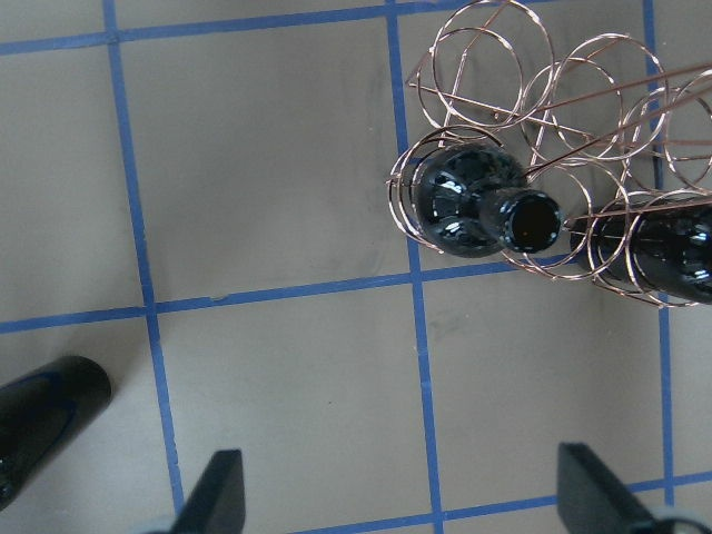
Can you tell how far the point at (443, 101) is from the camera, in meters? around 0.464 m
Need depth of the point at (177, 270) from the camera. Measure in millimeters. around 465 mm
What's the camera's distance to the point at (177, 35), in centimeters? around 44.4 cm
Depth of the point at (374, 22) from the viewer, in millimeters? around 453 mm
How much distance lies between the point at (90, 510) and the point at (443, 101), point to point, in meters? around 0.503 m
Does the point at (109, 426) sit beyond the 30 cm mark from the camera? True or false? true
